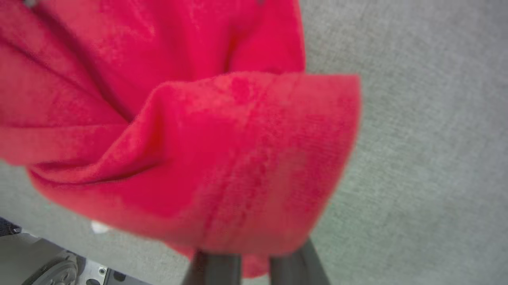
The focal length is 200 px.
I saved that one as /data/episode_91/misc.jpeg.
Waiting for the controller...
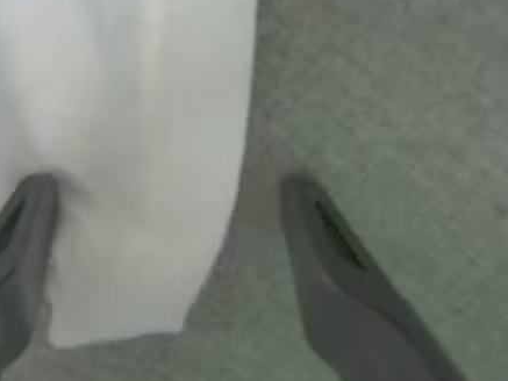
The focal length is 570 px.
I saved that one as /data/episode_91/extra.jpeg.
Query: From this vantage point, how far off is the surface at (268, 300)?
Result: 116 millimeters
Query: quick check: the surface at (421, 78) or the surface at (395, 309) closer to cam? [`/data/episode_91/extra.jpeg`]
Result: the surface at (395, 309)
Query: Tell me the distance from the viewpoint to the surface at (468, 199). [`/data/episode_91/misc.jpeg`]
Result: 106 millimeters
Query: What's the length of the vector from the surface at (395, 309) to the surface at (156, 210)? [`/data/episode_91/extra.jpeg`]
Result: 45 millimeters
